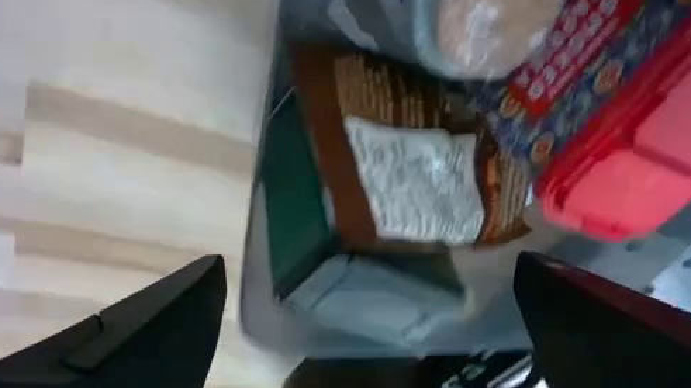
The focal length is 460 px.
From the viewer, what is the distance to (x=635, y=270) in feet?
0.916

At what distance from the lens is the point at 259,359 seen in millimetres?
329

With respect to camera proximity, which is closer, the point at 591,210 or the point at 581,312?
the point at 581,312

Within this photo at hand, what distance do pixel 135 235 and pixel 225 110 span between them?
0.285 feet

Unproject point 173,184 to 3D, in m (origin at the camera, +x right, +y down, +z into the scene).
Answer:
(-0.077, -0.004, 0.204)

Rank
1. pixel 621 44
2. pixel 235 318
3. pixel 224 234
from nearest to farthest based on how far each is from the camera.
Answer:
pixel 621 44 → pixel 224 234 → pixel 235 318

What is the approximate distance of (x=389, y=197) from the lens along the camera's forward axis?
13.9 cm

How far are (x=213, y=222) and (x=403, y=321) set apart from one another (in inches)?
4.65

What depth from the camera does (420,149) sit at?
0.157 metres

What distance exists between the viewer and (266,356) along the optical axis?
1.076 ft

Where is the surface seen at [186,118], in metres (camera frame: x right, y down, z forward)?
(-0.063, -0.030, 0.182)

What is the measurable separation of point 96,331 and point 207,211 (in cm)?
15.5

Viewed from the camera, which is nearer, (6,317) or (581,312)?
(581,312)

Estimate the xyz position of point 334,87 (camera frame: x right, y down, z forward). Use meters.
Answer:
(-0.004, -0.035, 0.150)

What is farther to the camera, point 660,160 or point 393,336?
point 393,336

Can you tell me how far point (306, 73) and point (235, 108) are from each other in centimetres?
4.5

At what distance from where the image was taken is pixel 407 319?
0.147m

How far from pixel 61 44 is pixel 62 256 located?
117 mm

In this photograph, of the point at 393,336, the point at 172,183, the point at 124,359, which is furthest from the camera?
the point at 172,183

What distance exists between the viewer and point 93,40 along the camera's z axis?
15.4cm

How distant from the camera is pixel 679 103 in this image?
9.7 centimetres

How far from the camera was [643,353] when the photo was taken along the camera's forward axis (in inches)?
2.73
